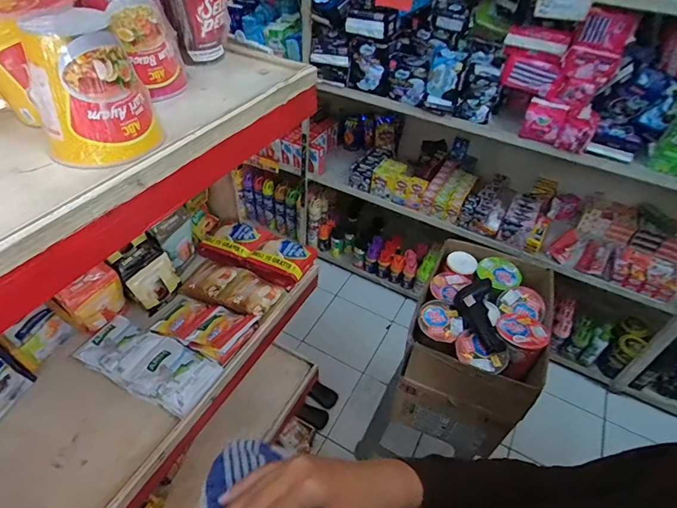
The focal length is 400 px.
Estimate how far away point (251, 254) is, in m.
0.792
